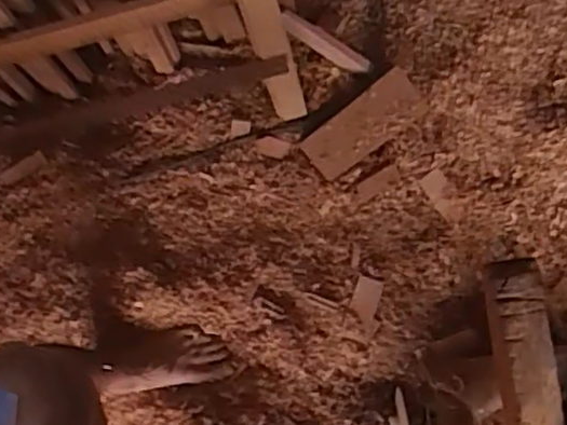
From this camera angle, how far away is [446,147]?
1289 mm

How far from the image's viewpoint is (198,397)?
1.227 metres

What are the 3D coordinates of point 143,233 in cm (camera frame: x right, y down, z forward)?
(-24.9, 3.7, 129.5)

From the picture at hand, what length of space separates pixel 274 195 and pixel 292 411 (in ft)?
1.248

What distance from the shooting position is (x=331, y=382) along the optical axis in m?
1.281

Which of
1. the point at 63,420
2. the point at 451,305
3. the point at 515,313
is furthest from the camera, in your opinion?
the point at 451,305

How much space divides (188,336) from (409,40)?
667 mm

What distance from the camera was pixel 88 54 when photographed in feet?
4.325

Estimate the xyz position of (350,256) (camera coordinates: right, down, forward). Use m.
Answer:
(0.120, 0.078, 1.289)

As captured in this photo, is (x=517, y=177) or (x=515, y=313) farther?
(x=517, y=177)

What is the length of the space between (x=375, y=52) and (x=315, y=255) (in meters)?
0.397

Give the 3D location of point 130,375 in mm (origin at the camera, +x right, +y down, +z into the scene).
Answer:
(-250, 267, 1192)

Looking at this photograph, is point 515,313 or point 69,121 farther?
point 69,121

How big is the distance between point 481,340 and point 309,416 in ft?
1.074

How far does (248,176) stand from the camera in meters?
1.300

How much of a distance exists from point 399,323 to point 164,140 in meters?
0.531

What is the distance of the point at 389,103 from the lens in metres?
1.275

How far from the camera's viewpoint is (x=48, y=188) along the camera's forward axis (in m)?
1.279

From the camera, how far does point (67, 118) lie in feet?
4.287

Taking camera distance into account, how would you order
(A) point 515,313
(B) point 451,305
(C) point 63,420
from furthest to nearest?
(B) point 451,305, (C) point 63,420, (A) point 515,313

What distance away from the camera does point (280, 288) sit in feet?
4.202

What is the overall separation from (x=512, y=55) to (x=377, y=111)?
0.283m

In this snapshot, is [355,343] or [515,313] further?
[355,343]
